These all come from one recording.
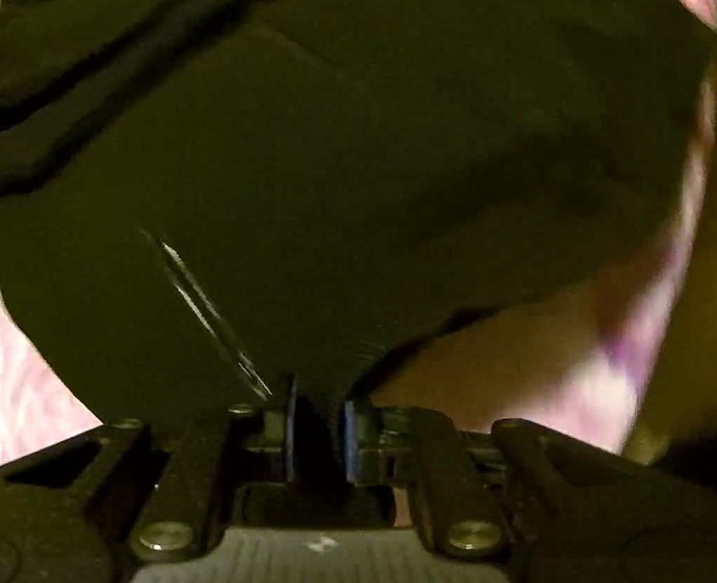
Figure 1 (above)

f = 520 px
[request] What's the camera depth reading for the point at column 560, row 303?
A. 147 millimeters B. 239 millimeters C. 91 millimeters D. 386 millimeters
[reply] B
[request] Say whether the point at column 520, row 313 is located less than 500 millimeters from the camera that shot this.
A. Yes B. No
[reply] A
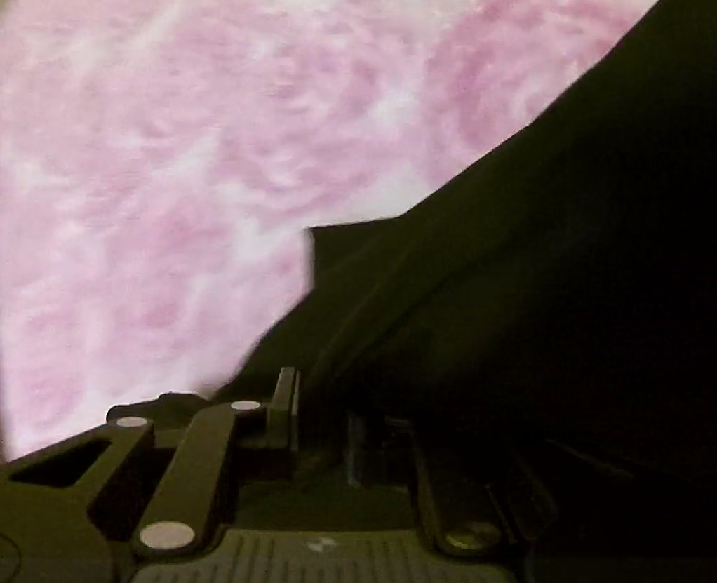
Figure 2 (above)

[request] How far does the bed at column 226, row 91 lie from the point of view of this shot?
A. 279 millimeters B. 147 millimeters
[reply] A
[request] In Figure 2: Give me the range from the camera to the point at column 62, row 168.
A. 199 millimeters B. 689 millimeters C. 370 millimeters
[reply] C
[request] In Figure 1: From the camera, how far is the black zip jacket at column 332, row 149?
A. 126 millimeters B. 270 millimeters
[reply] B
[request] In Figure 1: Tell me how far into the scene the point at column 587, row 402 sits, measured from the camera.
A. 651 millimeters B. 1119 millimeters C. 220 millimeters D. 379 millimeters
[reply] C
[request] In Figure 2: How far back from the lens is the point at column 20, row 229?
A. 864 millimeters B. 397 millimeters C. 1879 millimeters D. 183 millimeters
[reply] B
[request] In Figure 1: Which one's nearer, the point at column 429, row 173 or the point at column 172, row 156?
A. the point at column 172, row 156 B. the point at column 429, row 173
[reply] B
